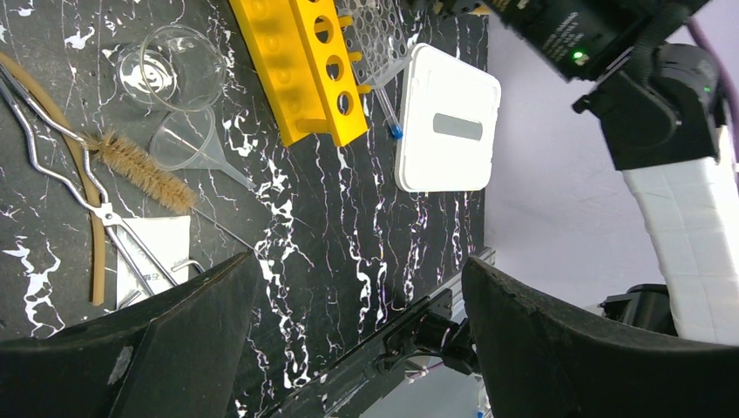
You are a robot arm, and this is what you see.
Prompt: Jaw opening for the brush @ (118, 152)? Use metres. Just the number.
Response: 0.024

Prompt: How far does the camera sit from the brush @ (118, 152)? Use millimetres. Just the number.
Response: 280

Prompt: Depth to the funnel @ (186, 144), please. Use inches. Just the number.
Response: 13.1

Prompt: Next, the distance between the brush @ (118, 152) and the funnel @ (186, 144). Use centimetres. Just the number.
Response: 6.0

